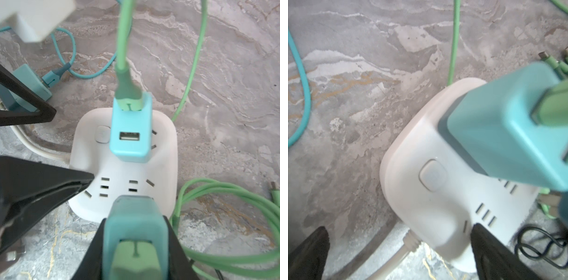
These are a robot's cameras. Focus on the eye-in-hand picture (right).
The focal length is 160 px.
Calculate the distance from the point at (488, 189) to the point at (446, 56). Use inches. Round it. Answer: roughly 4 in
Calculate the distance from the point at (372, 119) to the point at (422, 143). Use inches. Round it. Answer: roughly 2 in
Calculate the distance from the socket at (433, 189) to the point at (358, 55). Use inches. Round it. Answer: roughly 4 in
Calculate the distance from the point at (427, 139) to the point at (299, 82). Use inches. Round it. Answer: roughly 4 in
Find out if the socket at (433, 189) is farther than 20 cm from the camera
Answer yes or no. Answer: No.
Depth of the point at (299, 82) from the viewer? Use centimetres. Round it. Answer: 9 cm, roughly.
